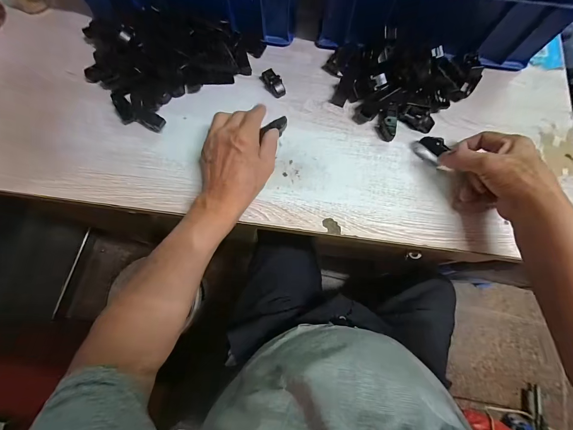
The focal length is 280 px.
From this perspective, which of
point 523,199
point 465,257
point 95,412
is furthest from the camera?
point 465,257

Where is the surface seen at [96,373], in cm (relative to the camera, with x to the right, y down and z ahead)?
(-17.2, 14.3, 25.1)

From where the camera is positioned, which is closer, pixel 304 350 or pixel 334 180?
pixel 304 350

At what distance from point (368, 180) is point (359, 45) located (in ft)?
0.68

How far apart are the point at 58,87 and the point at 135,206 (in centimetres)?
24.3

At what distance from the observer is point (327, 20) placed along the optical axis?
425 mm

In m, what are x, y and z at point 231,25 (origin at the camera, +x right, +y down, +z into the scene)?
(-0.083, -0.289, 0.422)

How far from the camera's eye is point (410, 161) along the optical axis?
0.40m

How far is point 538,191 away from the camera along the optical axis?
0.29 m

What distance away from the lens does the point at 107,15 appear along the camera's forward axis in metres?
0.41

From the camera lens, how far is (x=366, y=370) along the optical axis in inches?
12.03

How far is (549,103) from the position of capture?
418 millimetres

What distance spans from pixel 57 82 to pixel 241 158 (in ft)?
1.15

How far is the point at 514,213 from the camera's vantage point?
0.32 metres

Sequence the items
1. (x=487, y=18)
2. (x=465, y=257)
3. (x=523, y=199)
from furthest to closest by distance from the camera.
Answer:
(x=465, y=257), (x=487, y=18), (x=523, y=199)

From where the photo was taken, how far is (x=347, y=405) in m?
0.26

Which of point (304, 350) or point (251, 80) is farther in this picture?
point (251, 80)

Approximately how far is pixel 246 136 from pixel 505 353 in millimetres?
1244

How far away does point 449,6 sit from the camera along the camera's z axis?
37.2 centimetres

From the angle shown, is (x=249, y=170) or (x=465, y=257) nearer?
(x=249, y=170)

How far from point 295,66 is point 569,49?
1.947ft

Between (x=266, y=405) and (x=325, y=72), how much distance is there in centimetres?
45.1

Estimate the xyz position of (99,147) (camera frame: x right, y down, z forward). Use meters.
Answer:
(-0.272, -0.098, 0.404)
